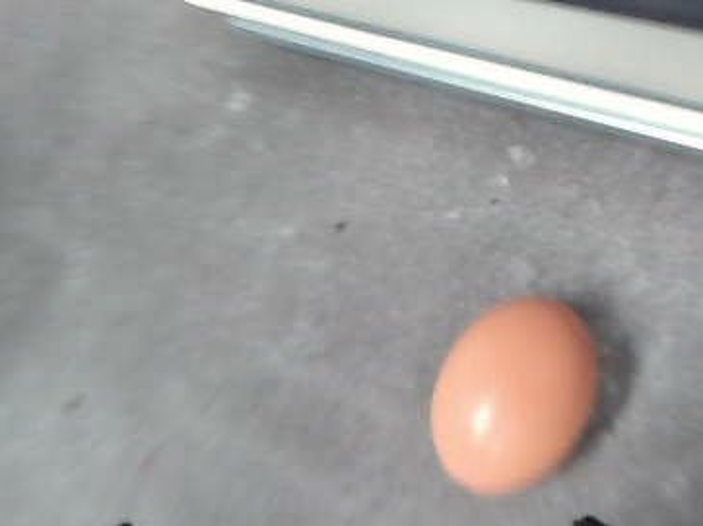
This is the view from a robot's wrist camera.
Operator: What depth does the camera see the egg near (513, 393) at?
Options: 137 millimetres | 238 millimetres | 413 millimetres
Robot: 238 millimetres
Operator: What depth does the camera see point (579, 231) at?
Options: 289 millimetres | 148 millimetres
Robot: 289 millimetres
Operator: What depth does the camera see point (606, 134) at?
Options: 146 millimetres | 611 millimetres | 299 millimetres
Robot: 299 millimetres
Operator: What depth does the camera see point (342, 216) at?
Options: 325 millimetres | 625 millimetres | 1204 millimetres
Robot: 325 millimetres
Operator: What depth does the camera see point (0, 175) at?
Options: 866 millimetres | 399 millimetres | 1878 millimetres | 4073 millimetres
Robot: 399 millimetres
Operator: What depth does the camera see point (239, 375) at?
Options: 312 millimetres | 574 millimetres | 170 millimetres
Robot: 312 millimetres
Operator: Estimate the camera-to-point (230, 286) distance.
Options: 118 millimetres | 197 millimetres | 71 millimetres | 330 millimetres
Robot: 330 millimetres
